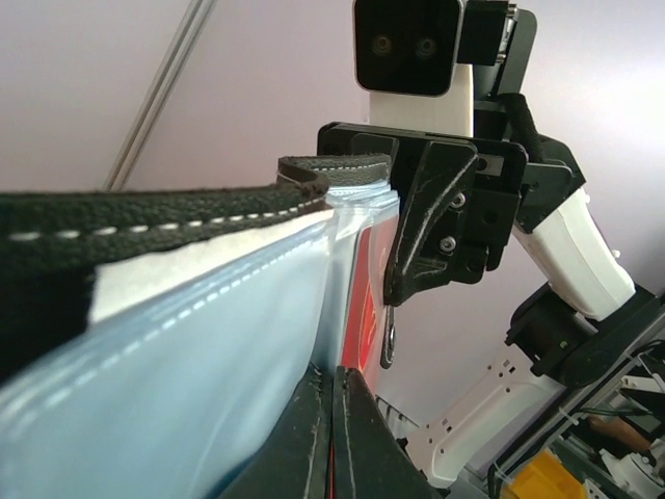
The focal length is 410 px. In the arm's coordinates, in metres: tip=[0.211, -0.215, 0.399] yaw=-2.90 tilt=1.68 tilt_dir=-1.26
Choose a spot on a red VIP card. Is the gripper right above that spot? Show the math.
Red VIP card: pixel (366, 317)
Going straight down, the gripper lands at: (332, 390)
Error right in the image ≈ 0.005 m
Error up in the image ≈ 0.025 m
Image right, in the arm's axes = (cos(yaw), sin(yaw)) = (cos(-2.90), sin(-2.90)) = (-0.971, -0.239)
Image up, in the arm's axes = (-sin(yaw), cos(yaw)) = (0.239, -0.971)
Move = error right · image right + error up · image up = 0.005 · (-0.971, -0.239) + 0.025 · (0.239, -0.971) = (0.001, -0.025) m
New position = tip + move = (0.211, -0.215) + (0.001, -0.025) = (0.212, -0.240) m
Distance to move = √(0.001² + (-0.025)²) = 0.025 m
Lined up (within 0.02 m)? 0.025 ≥ 0.02, so no
